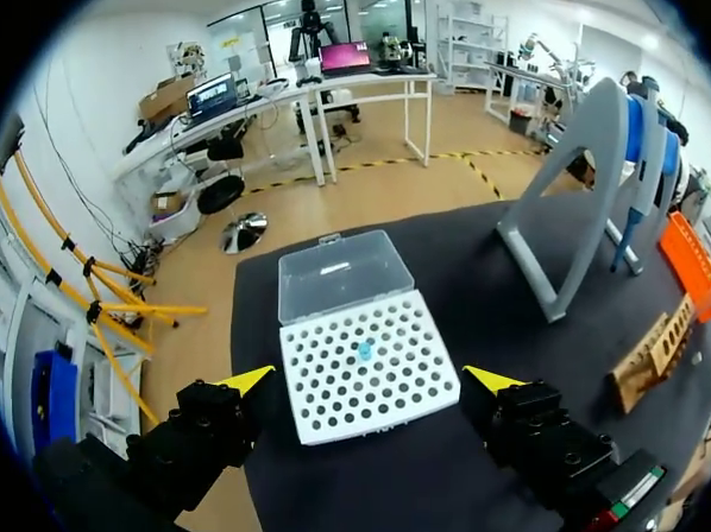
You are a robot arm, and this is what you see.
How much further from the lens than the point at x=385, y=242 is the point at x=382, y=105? Approximately 2556 millimetres.
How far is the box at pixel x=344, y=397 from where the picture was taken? It's 170 millimetres away.
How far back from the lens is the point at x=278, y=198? Approximately 1757 millimetres.
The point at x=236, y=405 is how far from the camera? 72 millimetres or so.
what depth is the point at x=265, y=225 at Somewhere near 1575 millimetres.
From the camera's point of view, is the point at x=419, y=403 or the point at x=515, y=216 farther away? The point at x=515, y=216 is the farther one.
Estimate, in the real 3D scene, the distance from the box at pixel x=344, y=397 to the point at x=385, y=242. Close to 183 millimetres.
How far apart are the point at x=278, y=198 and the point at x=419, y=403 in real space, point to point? I get 1810 millimetres.
